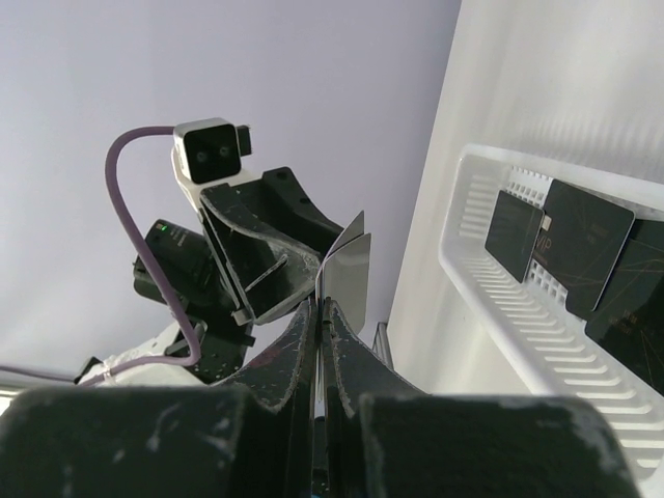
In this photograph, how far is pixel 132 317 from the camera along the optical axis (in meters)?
0.830

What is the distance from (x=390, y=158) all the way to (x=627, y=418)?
56.9 cm

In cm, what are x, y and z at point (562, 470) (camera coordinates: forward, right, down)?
(3.0, 1.7, 1.6)

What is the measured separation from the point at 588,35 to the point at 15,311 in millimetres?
1029

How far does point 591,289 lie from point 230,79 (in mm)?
607

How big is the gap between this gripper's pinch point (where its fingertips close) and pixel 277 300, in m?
0.117

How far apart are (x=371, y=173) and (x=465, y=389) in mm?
429

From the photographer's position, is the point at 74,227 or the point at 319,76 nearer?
the point at 319,76

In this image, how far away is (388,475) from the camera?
30mm

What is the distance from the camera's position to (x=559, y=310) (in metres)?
0.242

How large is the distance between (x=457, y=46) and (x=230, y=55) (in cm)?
34.1

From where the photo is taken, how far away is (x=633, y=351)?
17.9 centimetres

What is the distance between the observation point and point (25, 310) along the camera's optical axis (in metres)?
0.825

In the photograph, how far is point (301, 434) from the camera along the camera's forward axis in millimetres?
46

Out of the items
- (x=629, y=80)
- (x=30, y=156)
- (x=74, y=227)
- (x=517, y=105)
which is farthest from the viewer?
(x=74, y=227)

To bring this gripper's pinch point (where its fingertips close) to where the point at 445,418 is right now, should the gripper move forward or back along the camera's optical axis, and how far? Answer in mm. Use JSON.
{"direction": "back", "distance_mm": 117}

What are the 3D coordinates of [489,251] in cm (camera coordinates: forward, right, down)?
(34.7, 13.5, -0.1)

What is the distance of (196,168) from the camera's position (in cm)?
29.9

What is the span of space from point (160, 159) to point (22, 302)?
1.454ft

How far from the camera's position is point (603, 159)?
226mm

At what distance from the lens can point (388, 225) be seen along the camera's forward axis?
2.442ft

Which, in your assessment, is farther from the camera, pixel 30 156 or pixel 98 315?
pixel 98 315

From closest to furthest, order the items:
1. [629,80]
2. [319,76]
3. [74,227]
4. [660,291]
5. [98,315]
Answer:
[660,291], [629,80], [319,76], [74,227], [98,315]

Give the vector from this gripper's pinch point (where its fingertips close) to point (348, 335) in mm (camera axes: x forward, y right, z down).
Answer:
(-43, 8, 1)

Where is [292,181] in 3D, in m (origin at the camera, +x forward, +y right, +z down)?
(0.302, -0.030, -0.053)

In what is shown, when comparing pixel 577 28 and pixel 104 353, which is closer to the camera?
pixel 577 28

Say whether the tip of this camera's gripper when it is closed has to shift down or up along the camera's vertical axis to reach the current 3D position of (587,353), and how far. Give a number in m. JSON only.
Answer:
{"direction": "down", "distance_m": 0.033}
